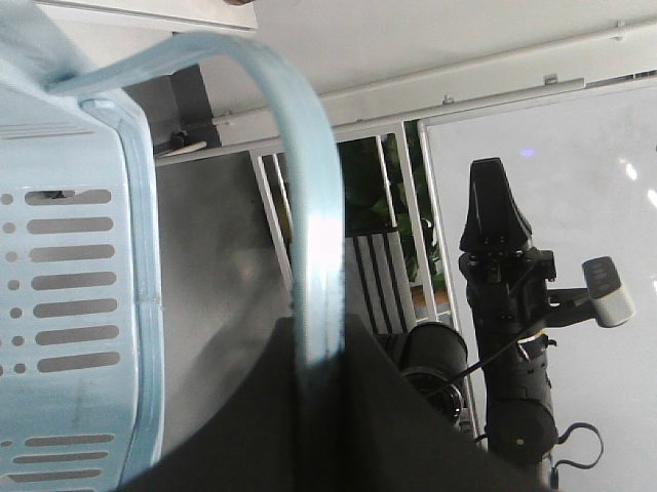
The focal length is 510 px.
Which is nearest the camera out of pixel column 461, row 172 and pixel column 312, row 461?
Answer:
Should be pixel column 312, row 461.
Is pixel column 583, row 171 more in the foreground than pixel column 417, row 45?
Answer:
yes
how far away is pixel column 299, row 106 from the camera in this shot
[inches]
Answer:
I'd say 3.5 inches.
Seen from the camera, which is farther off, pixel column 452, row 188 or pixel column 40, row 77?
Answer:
My answer is pixel column 452, row 188.
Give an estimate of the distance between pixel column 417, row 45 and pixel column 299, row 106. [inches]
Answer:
Just about 51.6 inches.
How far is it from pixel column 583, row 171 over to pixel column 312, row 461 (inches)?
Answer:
Close to 42.5 inches.
